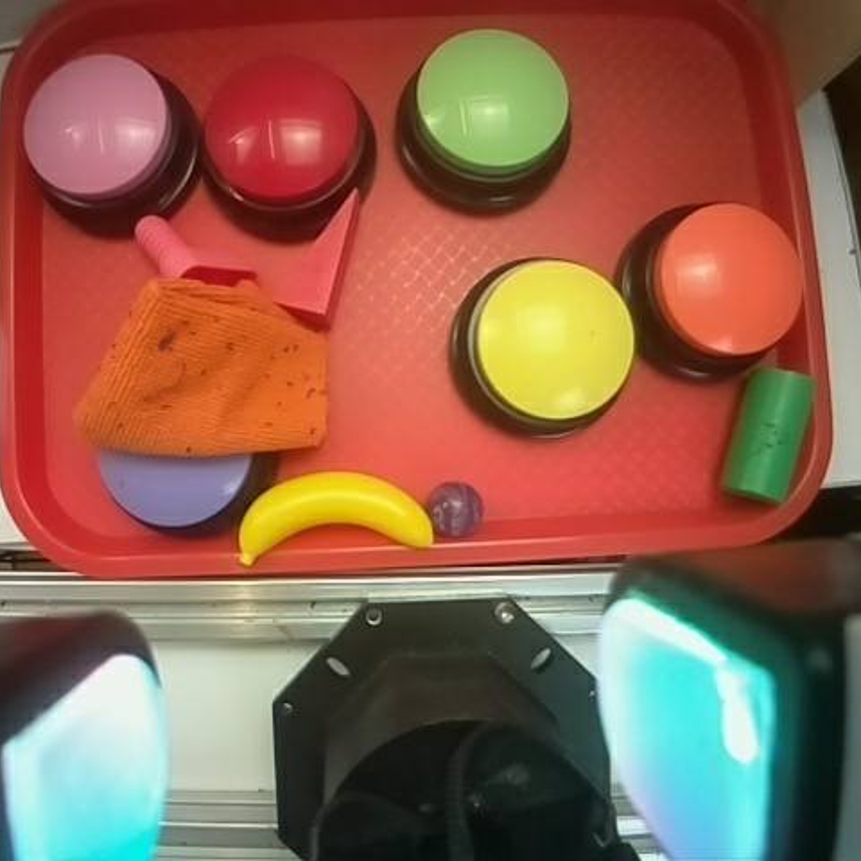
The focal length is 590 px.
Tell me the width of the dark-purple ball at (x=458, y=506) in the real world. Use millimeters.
~24 millimeters.
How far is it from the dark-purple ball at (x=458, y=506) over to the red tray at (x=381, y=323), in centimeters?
~9.8 centimeters.
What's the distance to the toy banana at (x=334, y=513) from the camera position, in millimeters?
~268 millimeters.
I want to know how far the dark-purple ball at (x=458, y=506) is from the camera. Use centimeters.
~27.0 centimeters.
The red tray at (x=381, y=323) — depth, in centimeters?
~29.4 centimeters.
